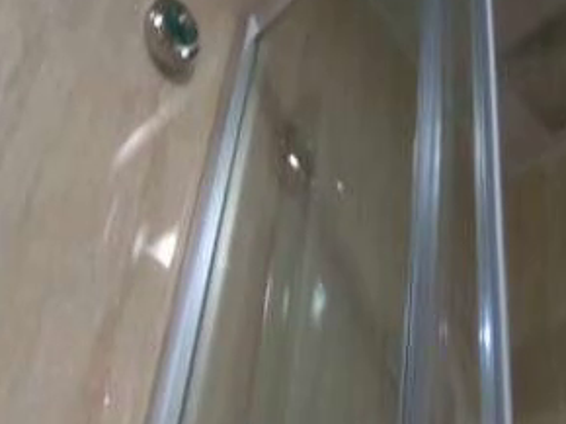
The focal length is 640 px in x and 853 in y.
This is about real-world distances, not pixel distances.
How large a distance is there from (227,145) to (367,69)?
239 millimetres

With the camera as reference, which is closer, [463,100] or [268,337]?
[463,100]

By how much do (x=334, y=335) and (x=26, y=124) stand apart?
0.420 m

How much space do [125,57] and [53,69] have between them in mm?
117

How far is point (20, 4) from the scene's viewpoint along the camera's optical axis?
83.3 centimetres

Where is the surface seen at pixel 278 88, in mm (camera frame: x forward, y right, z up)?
(1021, -8, 145)

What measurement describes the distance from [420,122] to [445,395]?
235 mm

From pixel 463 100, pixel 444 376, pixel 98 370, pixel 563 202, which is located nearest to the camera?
pixel 444 376

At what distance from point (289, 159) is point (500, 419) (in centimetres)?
53.2

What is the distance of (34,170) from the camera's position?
30.47 inches

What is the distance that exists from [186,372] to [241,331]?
78 mm

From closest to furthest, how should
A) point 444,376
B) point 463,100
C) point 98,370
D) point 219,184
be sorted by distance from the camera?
point 444,376
point 463,100
point 98,370
point 219,184

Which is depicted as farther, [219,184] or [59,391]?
[219,184]

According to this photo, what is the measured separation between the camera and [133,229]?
84.5 centimetres

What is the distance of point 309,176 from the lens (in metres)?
0.906

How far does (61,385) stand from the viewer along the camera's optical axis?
71.6 centimetres

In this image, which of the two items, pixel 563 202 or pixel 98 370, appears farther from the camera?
pixel 563 202

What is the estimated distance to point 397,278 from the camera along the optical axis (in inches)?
24.82

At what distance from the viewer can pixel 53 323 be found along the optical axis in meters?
0.732

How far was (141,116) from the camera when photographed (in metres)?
0.913

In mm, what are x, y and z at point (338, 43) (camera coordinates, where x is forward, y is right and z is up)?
(935, 80, 181)

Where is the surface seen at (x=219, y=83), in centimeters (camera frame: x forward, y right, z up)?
(104.3, -10.3, 15.4)

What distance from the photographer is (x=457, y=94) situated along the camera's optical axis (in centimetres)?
65.4
